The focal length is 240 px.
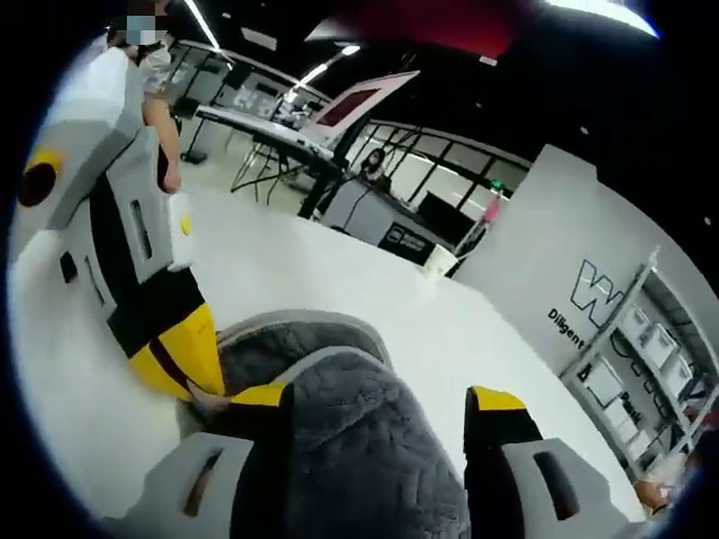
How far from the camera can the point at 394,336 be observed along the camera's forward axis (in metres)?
0.280

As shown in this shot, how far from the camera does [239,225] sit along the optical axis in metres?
0.273

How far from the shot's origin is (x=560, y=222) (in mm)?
1891

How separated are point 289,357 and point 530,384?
1.715ft

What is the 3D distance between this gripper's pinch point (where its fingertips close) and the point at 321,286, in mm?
172

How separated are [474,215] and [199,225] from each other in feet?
12.331

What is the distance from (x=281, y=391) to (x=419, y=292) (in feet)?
1.313

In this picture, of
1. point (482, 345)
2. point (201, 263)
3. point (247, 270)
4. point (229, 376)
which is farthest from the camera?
point (482, 345)

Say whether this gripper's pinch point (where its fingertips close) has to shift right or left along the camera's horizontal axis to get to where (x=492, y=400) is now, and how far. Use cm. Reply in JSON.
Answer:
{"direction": "right", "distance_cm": 4.0}

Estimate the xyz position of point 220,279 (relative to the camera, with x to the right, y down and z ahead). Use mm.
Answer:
(-138, -1, 181)

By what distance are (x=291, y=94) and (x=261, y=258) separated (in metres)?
6.340

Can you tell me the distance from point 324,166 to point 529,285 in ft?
7.918

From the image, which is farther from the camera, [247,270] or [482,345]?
[482,345]

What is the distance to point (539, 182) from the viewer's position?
203.6 centimetres

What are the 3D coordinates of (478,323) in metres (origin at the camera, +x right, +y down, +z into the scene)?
(0.254, 0.108, 0.540)

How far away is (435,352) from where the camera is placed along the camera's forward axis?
11.98 inches

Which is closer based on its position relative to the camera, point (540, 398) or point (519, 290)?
point (540, 398)

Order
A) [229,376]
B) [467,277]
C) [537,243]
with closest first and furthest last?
[229,376] → [537,243] → [467,277]

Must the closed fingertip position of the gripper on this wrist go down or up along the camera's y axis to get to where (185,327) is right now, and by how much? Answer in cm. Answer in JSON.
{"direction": "up", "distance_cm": 3.7}

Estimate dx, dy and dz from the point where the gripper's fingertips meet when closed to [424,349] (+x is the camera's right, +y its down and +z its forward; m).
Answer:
(0.052, 0.034, 0.164)

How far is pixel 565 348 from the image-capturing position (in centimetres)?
175.6

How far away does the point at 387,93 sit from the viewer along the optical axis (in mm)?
348

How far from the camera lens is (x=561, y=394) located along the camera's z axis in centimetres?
49.2

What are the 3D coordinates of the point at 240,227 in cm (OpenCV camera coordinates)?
(-17.5, -6.9, 27.0)

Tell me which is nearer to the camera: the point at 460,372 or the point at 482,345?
the point at 460,372

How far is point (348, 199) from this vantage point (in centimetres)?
251.0

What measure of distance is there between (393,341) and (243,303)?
0.553 feet
